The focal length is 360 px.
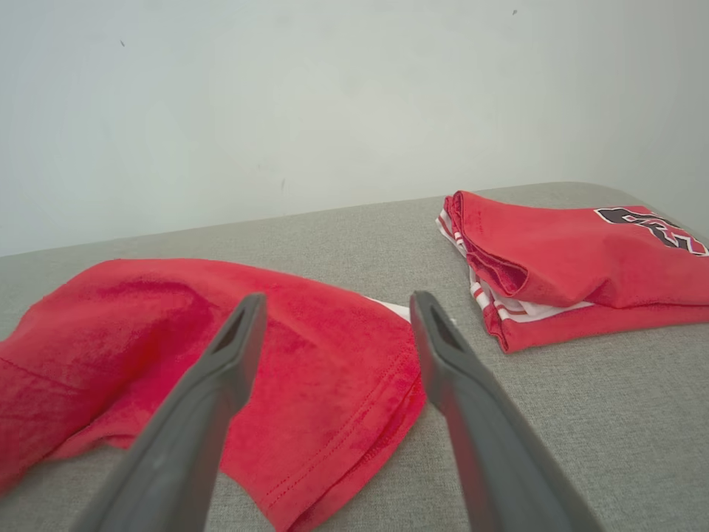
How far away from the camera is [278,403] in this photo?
20.5 cm

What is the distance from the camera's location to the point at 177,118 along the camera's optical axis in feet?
1.97

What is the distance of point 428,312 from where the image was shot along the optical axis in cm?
9.9

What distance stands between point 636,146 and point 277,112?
23.74 inches

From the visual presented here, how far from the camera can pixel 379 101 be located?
23.19 inches

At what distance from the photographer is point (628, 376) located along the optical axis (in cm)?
21.3

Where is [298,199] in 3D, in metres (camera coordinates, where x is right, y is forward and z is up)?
(-0.100, 0.664, 0.121)

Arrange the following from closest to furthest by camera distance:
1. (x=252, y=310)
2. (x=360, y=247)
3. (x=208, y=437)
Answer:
(x=208, y=437) → (x=252, y=310) → (x=360, y=247)

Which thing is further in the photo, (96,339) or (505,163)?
(505,163)

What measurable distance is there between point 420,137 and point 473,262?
15.26 inches

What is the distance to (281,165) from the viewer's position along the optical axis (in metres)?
0.64

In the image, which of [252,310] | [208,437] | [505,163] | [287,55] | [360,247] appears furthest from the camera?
[505,163]

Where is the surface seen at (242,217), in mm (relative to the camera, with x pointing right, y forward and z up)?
(-208, 680, 90)

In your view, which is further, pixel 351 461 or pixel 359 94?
pixel 359 94

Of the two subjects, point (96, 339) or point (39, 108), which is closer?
point (96, 339)

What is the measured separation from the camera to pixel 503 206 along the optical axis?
350mm

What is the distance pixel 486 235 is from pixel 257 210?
469 millimetres

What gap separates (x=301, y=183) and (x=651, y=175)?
616mm

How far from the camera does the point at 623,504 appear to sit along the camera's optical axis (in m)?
0.16

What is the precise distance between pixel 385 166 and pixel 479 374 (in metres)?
0.59

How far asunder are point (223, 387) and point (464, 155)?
630 millimetres

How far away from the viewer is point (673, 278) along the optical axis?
0.819 ft

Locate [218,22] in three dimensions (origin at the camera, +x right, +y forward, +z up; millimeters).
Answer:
(-197, 540, 351)
